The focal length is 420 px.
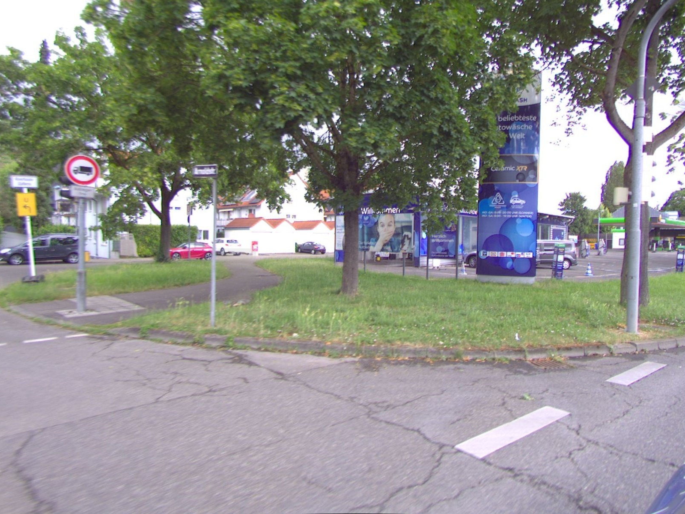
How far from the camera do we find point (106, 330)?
729 cm

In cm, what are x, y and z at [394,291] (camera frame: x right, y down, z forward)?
(137, 87, 1117)

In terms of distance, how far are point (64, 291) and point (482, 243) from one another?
42.6 ft

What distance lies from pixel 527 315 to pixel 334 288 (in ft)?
14.9

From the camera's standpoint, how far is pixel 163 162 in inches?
683

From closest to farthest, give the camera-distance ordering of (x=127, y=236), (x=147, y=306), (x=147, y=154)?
1. (x=147, y=306)
2. (x=147, y=154)
3. (x=127, y=236)

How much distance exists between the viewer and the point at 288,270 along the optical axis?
17.2m

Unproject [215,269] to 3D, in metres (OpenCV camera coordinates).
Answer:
(-2.14, 0.20, 7.27)

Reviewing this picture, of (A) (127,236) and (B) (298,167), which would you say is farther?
(A) (127,236)

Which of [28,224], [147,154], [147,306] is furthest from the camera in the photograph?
[28,224]

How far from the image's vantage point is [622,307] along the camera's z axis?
9109 millimetres

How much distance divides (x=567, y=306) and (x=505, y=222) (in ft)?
21.7

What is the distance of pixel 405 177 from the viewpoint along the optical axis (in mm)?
11886

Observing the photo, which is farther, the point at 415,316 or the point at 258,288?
the point at 258,288

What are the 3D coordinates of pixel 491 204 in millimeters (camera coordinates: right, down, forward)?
(5425, -1813, 15229)

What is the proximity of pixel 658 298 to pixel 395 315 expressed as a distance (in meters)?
7.38

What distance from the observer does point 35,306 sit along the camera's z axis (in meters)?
9.27

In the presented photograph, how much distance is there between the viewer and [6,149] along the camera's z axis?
55.9 feet

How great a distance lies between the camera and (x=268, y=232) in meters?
47.1

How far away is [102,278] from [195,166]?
7277 millimetres

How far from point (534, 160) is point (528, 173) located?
18.8 inches

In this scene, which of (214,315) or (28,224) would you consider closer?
(214,315)

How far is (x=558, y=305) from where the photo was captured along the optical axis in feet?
30.2
